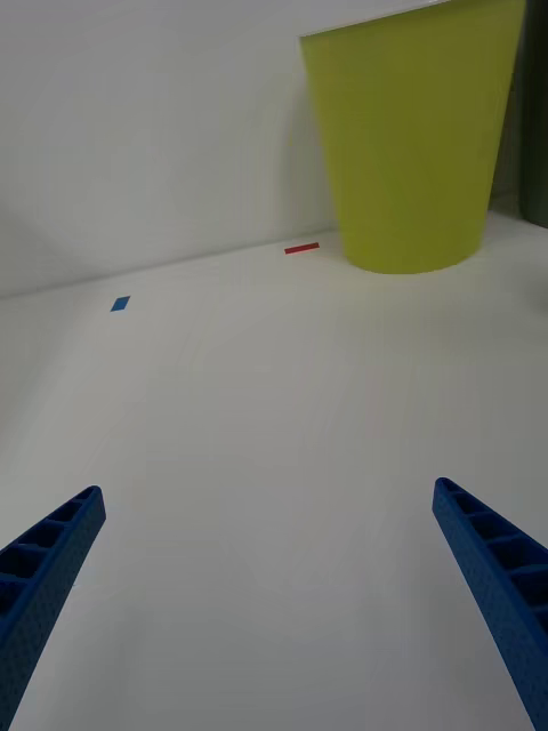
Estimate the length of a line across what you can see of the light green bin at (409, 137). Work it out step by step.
Actual size ~ 23.3 cm
Edge pixels: (409, 9), (457, 263)
Size in the image = sqrt((457 - 409)**2 + (263 - 9)**2) = 258 px
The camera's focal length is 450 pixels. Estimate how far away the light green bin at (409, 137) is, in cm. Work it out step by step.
Distance from the camera = focal length * actual size / size in the image = 450 * 23.3 / 258 = 40.6 cm
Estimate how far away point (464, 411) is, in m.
0.303
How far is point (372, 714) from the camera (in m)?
0.180
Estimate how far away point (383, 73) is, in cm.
36.5
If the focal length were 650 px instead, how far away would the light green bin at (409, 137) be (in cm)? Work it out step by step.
Distance from the camera = focal length * actual size / size in the image = 650 * 23.3 / 258 = 58.7 cm
